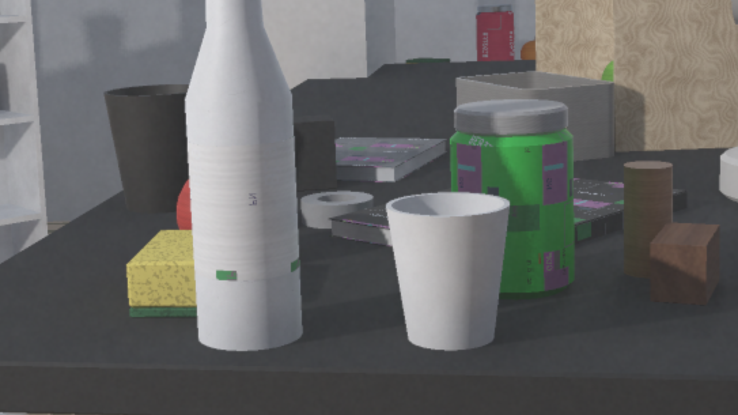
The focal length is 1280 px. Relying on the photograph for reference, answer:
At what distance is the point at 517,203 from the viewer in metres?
0.782

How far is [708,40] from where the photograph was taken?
4.327ft

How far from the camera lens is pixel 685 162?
4.138ft

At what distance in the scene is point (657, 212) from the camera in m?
0.834

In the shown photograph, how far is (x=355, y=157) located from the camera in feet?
4.157

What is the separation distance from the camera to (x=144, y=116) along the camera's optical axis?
1072 millimetres

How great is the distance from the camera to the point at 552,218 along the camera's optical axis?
79.0cm

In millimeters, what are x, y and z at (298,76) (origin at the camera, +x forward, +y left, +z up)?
(2215, 122, 226)

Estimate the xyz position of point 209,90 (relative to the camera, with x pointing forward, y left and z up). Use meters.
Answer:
(0.689, 0.086, 0.063)

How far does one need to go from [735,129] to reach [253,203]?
0.779m

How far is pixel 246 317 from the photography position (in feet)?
2.325
